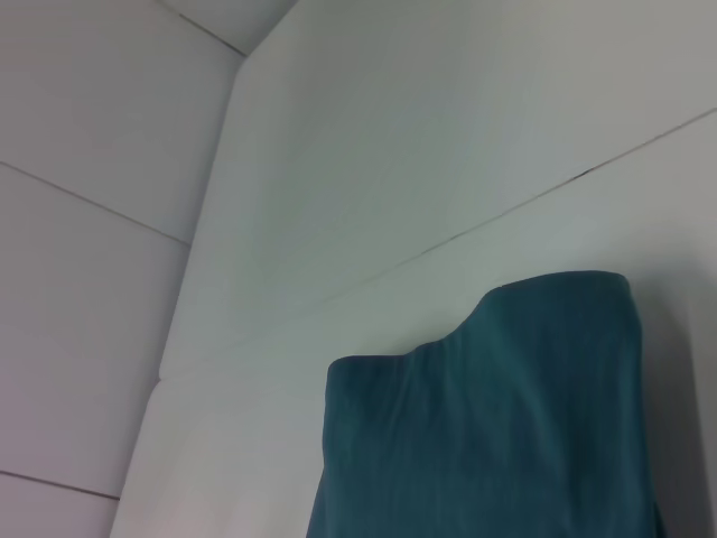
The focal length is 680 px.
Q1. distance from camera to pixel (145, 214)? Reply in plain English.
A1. It's roughly 101.4 cm from the lens.

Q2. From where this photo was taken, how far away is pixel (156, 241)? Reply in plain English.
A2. It's about 101.3 cm away.

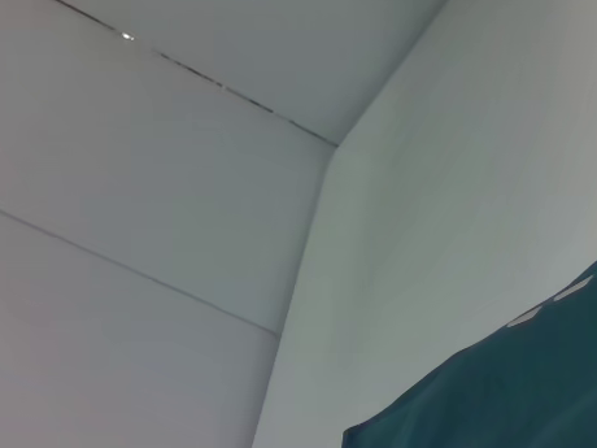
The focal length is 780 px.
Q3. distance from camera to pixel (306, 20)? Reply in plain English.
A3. It's roughly 115.7 cm from the lens.

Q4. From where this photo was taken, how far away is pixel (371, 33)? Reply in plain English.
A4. It's about 115.2 cm away.

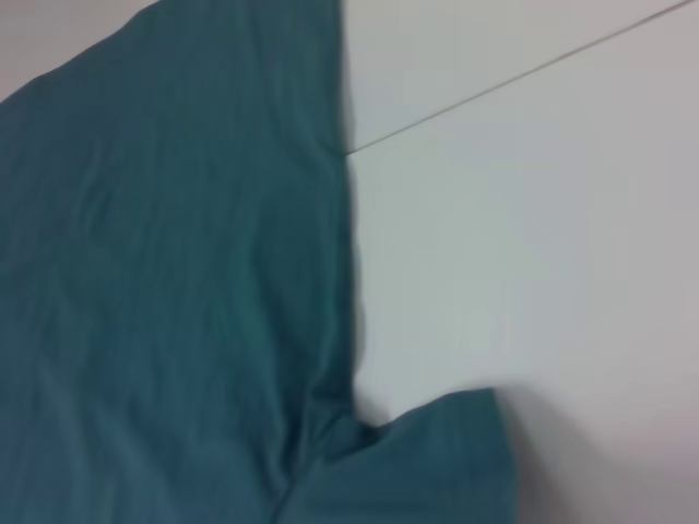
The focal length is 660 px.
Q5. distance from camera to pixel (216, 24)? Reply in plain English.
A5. It's roughly 54.2 cm from the lens.

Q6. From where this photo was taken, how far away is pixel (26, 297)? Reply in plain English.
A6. It's about 50.7 cm away.

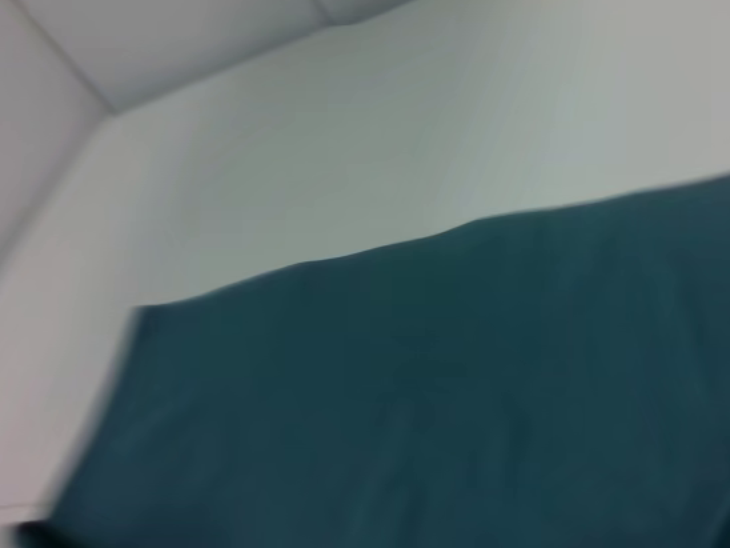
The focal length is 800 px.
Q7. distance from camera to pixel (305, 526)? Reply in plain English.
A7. It's roughly 42.6 cm from the lens.

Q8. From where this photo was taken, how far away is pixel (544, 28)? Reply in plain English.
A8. It's about 65.9 cm away.

